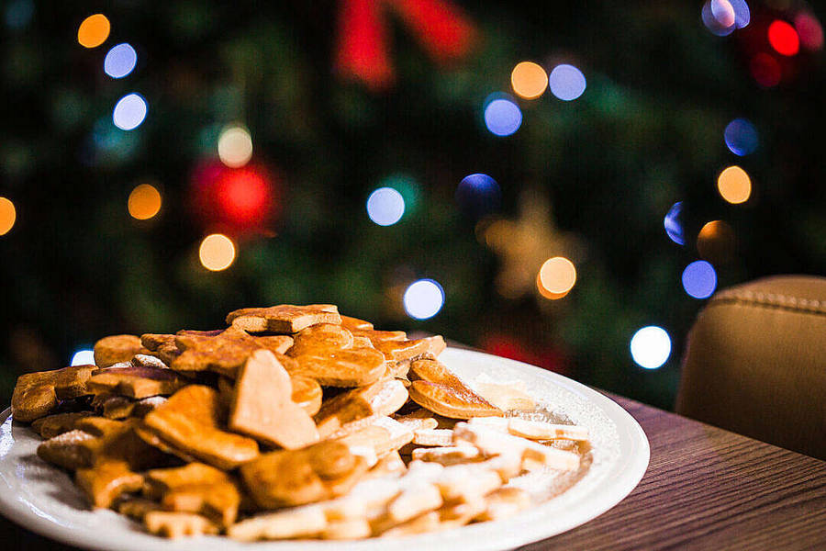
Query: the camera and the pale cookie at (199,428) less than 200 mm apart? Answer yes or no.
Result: no
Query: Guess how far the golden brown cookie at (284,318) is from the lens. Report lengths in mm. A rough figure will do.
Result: ~511 mm
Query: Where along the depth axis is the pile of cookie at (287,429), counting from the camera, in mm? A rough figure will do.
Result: ~425 mm
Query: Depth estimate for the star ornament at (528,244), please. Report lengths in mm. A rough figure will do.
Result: ~1019 mm
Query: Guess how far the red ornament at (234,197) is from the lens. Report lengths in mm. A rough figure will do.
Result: ~906 mm
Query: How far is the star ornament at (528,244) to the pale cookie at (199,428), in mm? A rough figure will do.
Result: ~641 mm
